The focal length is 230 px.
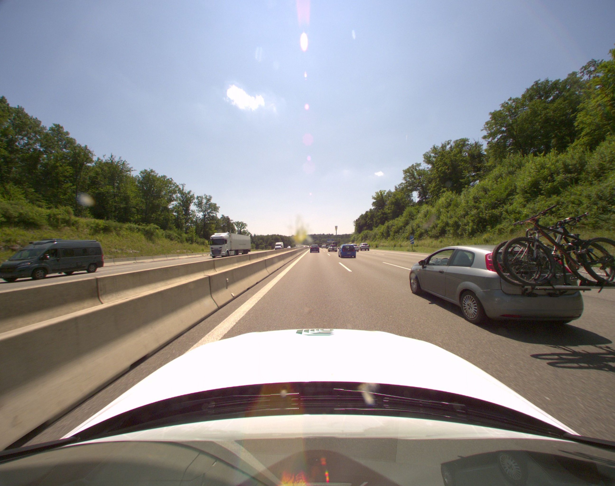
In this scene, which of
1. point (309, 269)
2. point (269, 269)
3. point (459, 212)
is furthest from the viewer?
point (459, 212)

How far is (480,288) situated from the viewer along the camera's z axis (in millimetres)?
4080

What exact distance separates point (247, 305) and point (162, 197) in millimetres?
70700

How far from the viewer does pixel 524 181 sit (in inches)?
1041

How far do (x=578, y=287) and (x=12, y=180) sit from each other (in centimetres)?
7406

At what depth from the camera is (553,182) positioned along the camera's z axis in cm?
2524

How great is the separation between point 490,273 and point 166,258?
151 feet

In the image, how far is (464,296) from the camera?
451 cm

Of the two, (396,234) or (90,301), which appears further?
(396,234)

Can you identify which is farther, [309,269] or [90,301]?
[309,269]

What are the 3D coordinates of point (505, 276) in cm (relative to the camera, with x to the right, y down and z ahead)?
(303, 53, 360)

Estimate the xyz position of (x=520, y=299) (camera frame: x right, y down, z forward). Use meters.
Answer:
(2.96, 0.80, 3.26)

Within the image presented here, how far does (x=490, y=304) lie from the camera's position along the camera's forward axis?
3835mm

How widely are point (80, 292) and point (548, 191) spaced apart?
35411 mm

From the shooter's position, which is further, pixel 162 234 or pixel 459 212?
pixel 162 234

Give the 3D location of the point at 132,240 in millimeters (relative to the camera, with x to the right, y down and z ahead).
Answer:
(-33130, -151, 42644)

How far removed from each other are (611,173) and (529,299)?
1128 inches

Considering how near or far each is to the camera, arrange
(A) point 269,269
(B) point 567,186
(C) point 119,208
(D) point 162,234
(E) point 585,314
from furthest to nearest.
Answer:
(C) point 119,208, (D) point 162,234, (B) point 567,186, (A) point 269,269, (E) point 585,314

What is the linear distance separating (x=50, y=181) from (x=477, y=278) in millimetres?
85886

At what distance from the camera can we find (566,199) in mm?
21764

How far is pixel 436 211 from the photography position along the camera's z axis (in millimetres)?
43891

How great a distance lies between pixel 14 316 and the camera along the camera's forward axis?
372 centimetres

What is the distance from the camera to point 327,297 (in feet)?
21.5
